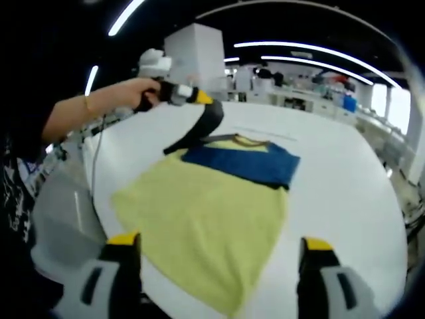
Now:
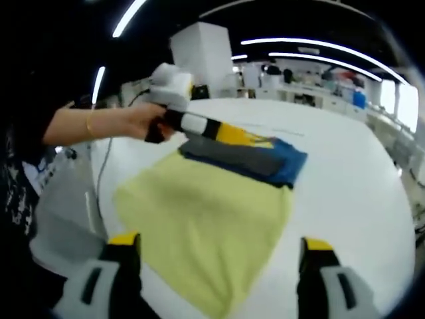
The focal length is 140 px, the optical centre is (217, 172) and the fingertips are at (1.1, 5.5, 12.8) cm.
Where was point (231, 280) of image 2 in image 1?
[239, 275]
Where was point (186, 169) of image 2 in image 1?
[184, 172]
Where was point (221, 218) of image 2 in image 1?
[222, 218]
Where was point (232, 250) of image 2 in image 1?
[236, 247]
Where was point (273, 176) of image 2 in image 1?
[269, 178]
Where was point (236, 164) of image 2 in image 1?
[233, 167]
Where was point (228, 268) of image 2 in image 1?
[234, 264]
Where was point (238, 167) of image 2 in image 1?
[234, 169]
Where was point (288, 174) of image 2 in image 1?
[283, 176]
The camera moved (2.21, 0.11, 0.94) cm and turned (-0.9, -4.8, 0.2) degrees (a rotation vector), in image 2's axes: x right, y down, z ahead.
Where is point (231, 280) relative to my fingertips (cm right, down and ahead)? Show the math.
In image 1: (239, 275)
Lens distortion: too large to triangulate
Depth ≈ 13.4 cm
Right of the camera ≈ 1.7 cm
Down from the camera ≈ 13.2 cm
Offset = (right, down, depth) - fingertips = (1.7, 13.2, 13.4) - (1.1, 5.5, 12.8) = (0.6, 7.7, 0.6) cm
Between the fingers? no
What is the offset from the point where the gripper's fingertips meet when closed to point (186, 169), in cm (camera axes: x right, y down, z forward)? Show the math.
In image 1: (184, 172)
Lens distortion: small
With the camera's turn undone = (184, 172) rotated by (0.9, 4.8, -0.2) degrees = (196, 170)
Disparity in x = 196 - 186 = 10 px
Pixels from centre = 196 - 217 = -21 px
Depth = (focal length * move right - pixels from centre * move ahead) / disparity = (140 * 2.21 - (-21) * 0.94) / 10 = (309.4 - (-19.74)) / 10 = 329.14 / 10 = 32.9 cm
Right of the camera = (x - centre x) * depth / focal length = (186 - 217) * 32.9 / 140 = -7.3 cm
Down from the camera = (y - centre y) * depth / focal length = (169 - 172) * 32.9 / 140 = -0.7 cm
Offset = (right, down, depth) - fingertips = (-7.3, -0.7, 32.9) - (1.1, 5.5, 12.8) = (-8.4, -6.2, 20.1) cm
Between the fingers? no
